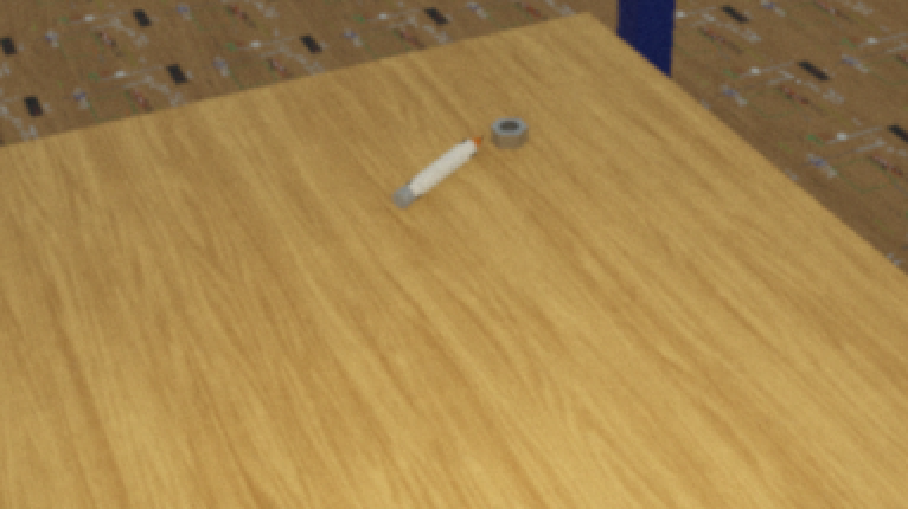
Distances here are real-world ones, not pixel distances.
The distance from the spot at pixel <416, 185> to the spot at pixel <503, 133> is 0.096 meters.
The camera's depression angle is 35°.
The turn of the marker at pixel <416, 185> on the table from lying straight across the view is 54°.
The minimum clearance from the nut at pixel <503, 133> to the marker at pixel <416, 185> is 0.007 meters.
